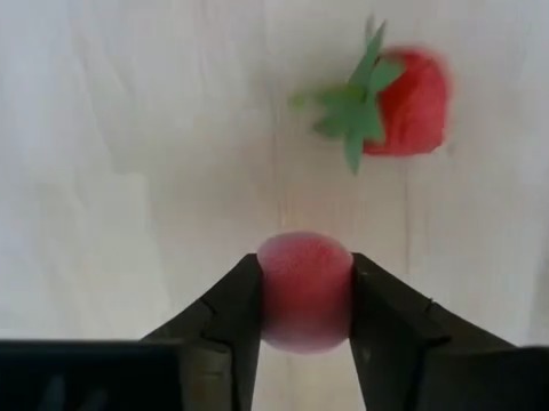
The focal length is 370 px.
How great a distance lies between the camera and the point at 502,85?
11.8 centimetres

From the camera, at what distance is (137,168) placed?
0.129 metres

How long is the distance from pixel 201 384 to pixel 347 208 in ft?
0.299

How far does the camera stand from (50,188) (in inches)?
5.18

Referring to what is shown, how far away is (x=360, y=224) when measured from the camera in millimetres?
131

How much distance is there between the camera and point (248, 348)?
80mm

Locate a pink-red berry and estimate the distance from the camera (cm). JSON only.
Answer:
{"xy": [303, 290], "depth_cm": 8.8}

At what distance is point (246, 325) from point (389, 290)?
0.031m

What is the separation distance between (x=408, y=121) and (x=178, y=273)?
9.5 centimetres

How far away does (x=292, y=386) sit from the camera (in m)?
0.149

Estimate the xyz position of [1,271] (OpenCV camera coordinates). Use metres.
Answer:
(-0.106, 0.025, 0.140)

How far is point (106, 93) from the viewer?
123 millimetres

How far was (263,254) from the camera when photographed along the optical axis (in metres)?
0.097

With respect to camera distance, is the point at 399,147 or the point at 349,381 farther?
the point at 349,381

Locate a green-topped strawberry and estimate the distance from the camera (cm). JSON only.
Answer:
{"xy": [392, 102], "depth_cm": 9.7}

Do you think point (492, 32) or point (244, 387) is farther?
point (492, 32)

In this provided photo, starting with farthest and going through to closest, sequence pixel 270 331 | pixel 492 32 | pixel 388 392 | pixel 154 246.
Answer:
pixel 154 246 → pixel 492 32 → pixel 270 331 → pixel 388 392

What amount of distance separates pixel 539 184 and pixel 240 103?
0.342ft

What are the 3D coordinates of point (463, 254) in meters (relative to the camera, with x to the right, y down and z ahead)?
(0.068, 0.017, 0.132)
